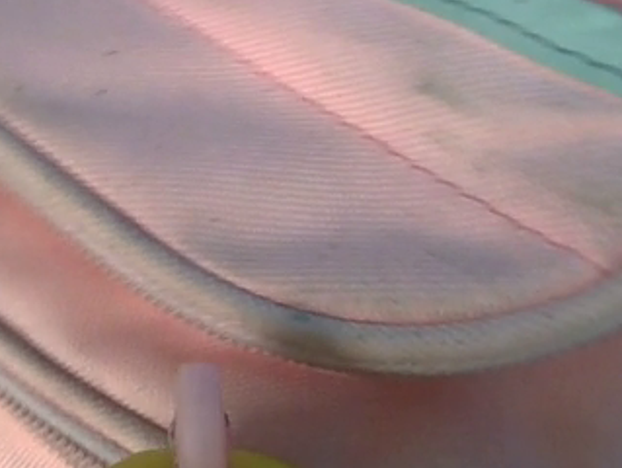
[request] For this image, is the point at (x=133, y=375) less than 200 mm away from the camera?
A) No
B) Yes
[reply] B)
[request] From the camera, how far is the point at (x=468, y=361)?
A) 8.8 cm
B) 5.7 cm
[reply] A)
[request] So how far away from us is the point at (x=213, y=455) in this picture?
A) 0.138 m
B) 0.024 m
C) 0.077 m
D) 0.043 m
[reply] C)
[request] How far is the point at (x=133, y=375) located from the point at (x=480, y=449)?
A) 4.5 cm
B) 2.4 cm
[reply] A)
